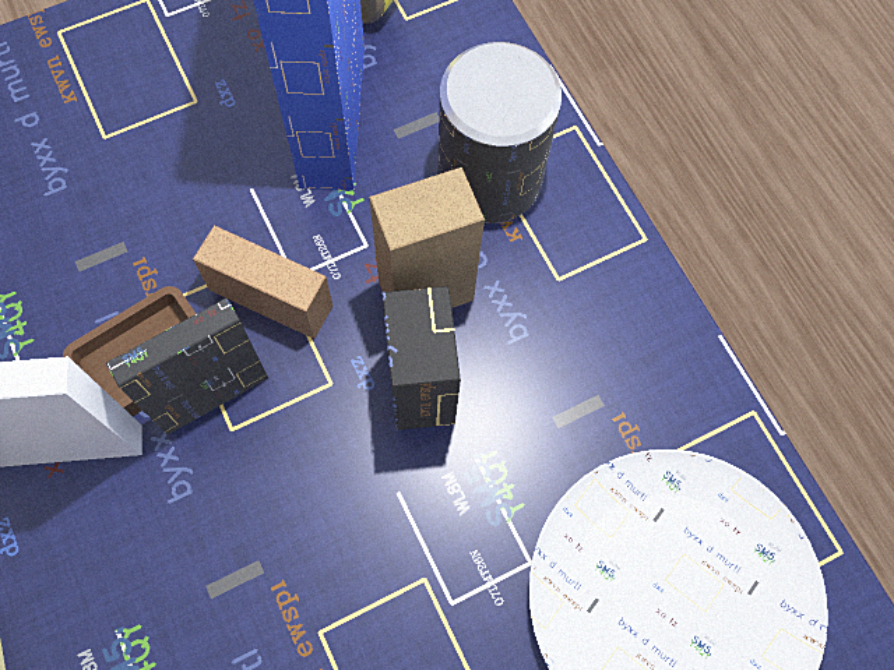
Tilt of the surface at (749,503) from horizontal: 29°
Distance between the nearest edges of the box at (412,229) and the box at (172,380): 9.0 cm
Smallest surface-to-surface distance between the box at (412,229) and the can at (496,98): 2.8 cm
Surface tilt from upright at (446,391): 0°
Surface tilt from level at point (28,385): 0°
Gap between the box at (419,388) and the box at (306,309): 4.6 cm
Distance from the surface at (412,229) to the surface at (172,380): 16.1 cm
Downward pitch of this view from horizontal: 70°
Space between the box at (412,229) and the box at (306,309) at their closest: 3.5 cm
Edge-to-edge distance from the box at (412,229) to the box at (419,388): 1.4 cm
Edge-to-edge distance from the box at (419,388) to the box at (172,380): 7.9 cm
